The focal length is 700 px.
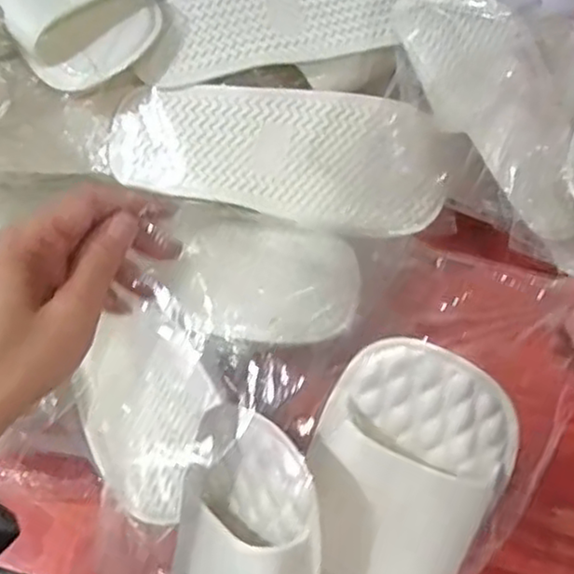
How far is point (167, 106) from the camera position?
55.1 cm

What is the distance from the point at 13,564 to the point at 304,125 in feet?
1.297

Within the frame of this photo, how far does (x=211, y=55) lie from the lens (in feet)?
1.839

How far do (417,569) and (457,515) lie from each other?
0.038 m

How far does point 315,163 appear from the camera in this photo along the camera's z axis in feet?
1.809

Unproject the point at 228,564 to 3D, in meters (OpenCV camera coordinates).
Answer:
(-0.032, 0.150, 0.381)

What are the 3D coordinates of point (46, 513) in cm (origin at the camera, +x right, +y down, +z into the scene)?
(-18.2, 17.1, 52.8)

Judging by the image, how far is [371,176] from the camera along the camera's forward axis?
547 millimetres

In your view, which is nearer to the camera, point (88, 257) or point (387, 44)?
point (88, 257)

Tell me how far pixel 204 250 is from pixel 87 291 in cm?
21.0

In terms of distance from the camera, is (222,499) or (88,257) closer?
(88,257)

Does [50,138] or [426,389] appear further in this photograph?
[50,138]

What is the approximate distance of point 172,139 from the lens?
0.550 meters

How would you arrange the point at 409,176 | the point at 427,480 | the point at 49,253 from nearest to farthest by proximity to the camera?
the point at 49,253
the point at 427,480
the point at 409,176

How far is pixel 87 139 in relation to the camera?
56.9cm

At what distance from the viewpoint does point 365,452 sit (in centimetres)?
38.1

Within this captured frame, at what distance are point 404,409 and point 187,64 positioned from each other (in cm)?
32.5

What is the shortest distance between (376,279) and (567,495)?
8.48 inches

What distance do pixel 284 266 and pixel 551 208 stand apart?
20.1cm

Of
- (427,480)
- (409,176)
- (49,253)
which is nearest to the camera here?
(49,253)

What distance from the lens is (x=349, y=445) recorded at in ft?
1.251

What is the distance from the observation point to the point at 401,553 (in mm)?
395

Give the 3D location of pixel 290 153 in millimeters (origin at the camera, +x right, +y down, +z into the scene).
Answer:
(3, -105, 550)
